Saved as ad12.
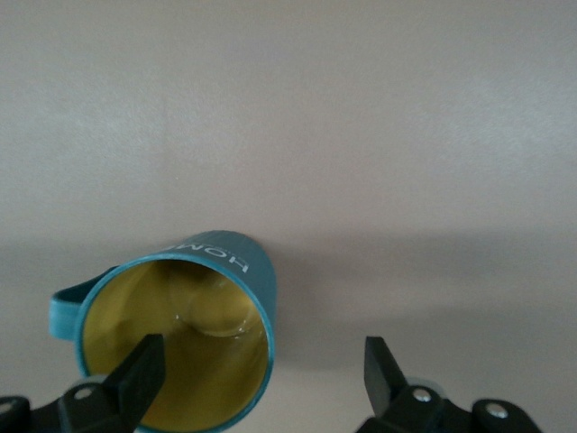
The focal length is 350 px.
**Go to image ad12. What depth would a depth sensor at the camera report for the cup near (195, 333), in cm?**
Around 23.1cm

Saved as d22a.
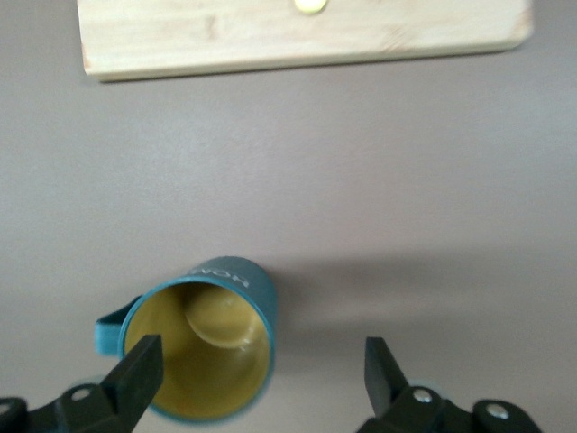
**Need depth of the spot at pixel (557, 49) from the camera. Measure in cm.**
Around 27.4cm

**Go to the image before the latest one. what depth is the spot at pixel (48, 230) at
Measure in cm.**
Around 23.8cm

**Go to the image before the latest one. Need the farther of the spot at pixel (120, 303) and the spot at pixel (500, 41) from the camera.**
The spot at pixel (500, 41)

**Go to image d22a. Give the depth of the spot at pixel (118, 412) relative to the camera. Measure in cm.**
Around 11.1cm

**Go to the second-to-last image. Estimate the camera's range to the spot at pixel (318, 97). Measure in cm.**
Around 22.8cm

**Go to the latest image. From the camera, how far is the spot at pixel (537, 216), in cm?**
Around 27.7cm

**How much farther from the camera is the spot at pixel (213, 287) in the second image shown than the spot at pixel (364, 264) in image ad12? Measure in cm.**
4.4cm

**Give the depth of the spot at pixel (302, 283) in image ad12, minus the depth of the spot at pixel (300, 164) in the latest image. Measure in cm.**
-4.1cm

